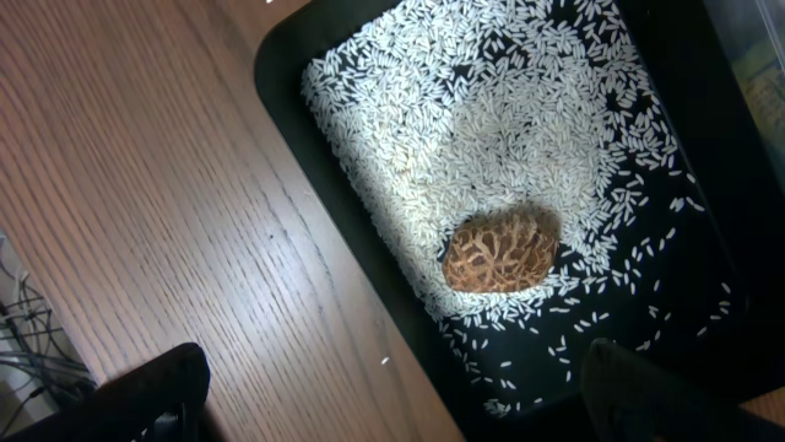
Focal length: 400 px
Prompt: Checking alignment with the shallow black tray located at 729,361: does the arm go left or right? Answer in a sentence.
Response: With respect to the fingers, the shallow black tray located at 729,361 is located on the right.

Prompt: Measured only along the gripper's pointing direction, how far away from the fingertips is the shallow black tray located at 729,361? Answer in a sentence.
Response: The forward offset of the shallow black tray located at 729,361 from the gripper's fingertips along the approach axis is 10 cm.

